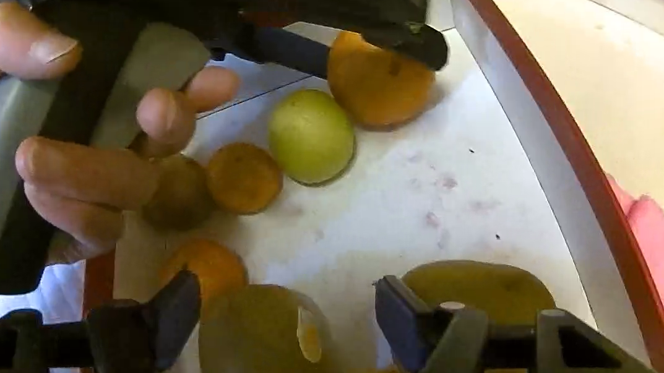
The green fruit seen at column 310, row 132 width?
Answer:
4.3 centimeters
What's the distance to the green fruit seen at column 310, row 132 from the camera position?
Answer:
22.7 centimeters
